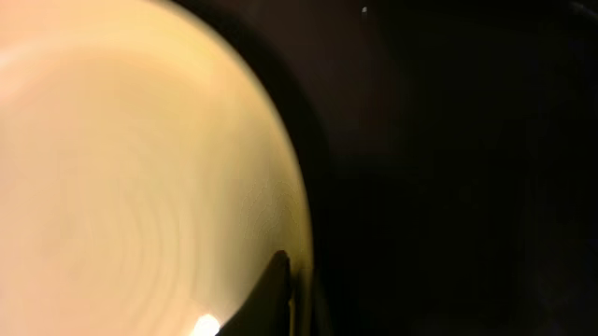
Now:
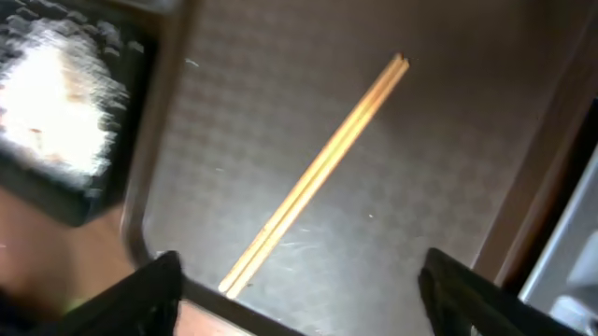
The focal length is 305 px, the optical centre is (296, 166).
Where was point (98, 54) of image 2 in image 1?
out of view
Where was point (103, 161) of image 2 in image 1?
out of view
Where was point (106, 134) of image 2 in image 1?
out of view
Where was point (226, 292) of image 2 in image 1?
out of view
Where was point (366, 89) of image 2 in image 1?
out of view
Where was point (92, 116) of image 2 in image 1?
out of view
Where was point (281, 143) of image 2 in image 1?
out of view
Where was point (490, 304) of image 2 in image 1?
on the gripper
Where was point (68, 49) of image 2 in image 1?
out of view
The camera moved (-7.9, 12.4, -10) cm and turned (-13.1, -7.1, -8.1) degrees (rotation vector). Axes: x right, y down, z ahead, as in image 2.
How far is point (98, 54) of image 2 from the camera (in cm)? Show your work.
Same point in image 1: out of view, so can't triangulate
Depth by eye ≈ 27.9 cm
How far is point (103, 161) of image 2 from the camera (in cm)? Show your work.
Same point in image 1: out of view, so can't triangulate
Depth by eye ≈ 29.1 cm
